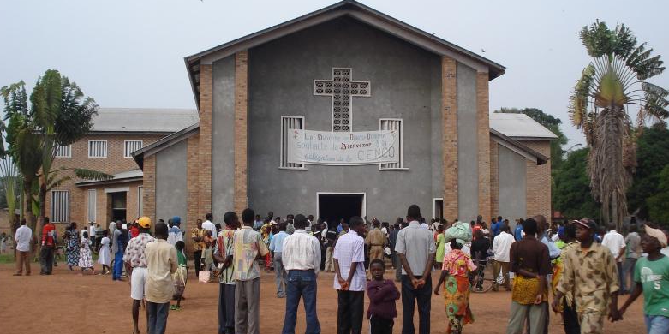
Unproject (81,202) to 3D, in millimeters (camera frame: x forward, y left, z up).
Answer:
(37974, 13121, -1845)

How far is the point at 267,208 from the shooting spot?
24484 millimetres

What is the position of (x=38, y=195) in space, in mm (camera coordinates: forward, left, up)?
(28068, 11341, -1101)

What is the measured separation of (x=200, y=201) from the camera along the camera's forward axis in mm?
22923

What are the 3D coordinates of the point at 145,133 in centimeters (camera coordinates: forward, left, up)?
(3926, 1016, 182)

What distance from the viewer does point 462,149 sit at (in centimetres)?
2428

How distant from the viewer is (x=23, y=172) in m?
25.2

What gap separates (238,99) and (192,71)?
2165mm

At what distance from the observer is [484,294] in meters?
17.3

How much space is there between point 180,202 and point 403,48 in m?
9.24

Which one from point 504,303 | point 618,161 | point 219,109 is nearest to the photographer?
point 504,303

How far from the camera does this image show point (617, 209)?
29648mm

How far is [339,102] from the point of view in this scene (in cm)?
2502

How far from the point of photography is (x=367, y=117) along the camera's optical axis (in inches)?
985

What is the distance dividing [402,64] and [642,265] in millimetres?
18166

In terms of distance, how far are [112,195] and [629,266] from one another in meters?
26.2

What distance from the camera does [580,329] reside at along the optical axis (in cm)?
894

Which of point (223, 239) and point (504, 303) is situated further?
point (504, 303)

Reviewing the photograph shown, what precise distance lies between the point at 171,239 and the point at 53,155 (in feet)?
36.5

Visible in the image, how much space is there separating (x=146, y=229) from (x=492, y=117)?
31.9 m

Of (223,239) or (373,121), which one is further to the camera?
(373,121)

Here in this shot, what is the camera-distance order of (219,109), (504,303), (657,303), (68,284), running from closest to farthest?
(657,303) < (504,303) < (68,284) < (219,109)
